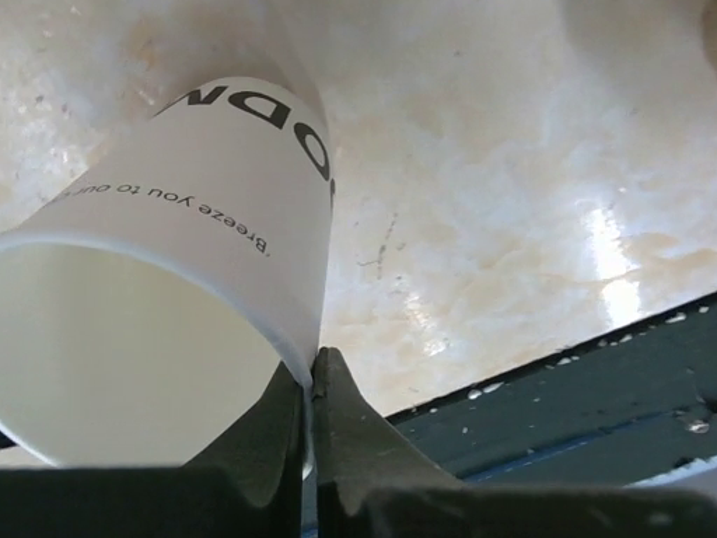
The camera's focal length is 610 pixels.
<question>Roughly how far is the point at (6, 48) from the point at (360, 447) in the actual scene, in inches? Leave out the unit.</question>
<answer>7.2</answer>
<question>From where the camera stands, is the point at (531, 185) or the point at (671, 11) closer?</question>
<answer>point at (671, 11)</answer>
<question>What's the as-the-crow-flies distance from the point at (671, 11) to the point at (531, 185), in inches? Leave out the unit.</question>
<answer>2.8</answer>
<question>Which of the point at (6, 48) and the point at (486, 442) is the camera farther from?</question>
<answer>point at (486, 442)</answer>
